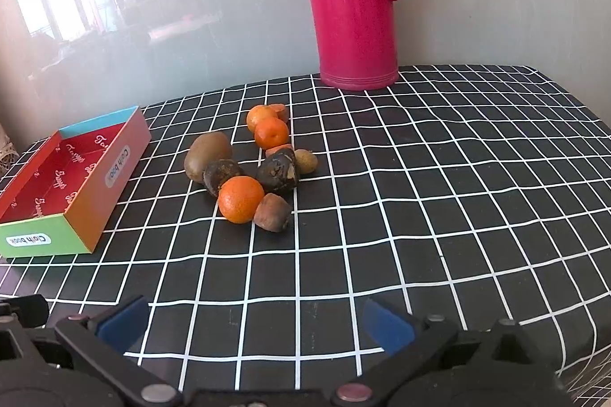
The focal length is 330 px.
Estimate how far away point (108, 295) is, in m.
0.271
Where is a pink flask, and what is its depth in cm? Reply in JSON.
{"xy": [353, 2], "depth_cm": 38.2}
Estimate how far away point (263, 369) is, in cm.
19.9
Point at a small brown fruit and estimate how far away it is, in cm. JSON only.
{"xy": [273, 212], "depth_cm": 27.3}
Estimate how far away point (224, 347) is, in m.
0.216
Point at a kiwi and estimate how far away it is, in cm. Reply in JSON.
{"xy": [207, 156], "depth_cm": 33.5}
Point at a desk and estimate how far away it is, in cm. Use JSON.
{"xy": [444, 207], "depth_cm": 26.6}
